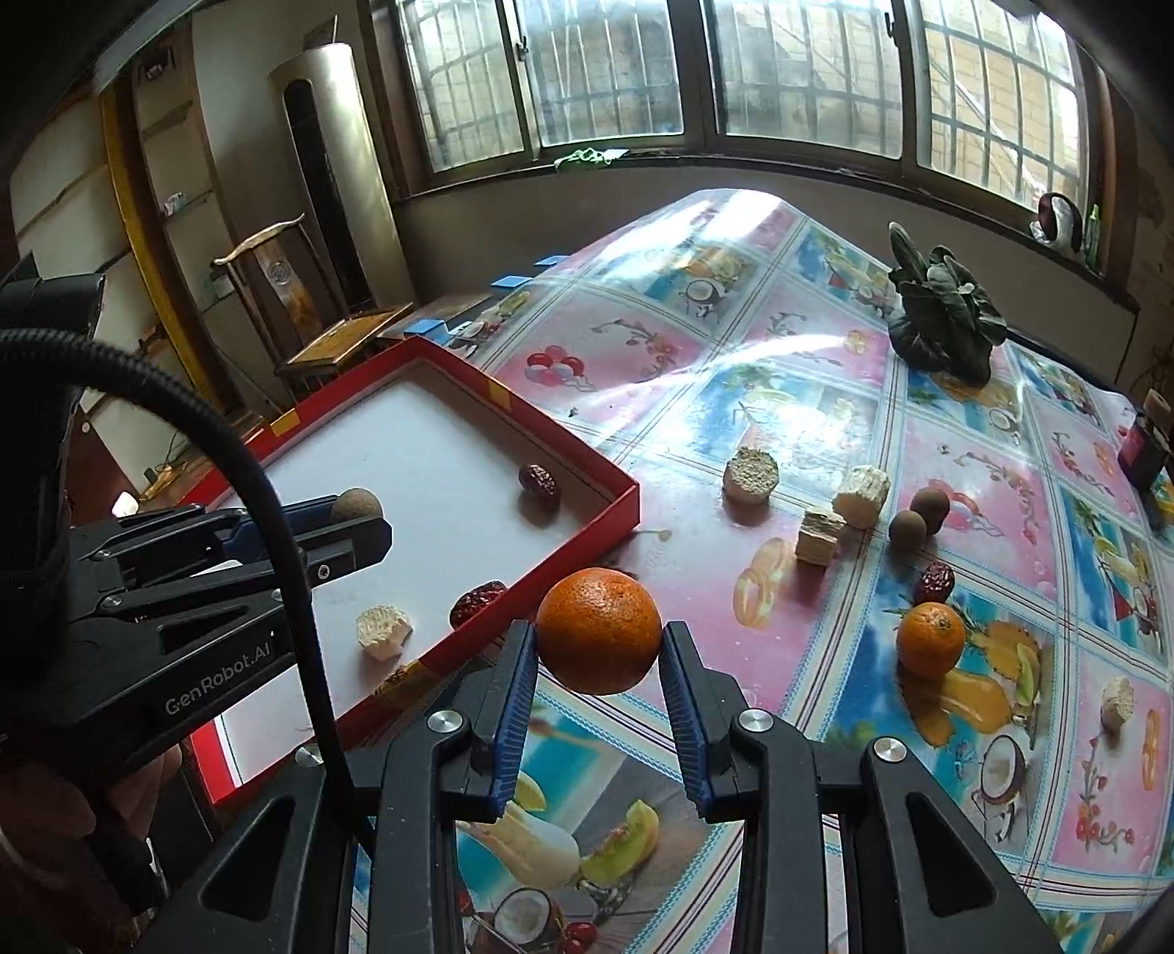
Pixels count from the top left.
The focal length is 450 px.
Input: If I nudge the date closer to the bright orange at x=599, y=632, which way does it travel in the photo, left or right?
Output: left
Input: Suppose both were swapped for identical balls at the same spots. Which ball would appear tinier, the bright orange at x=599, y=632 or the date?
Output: the date
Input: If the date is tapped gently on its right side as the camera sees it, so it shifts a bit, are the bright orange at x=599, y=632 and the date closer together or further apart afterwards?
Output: closer together
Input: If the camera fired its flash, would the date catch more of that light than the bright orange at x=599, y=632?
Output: no
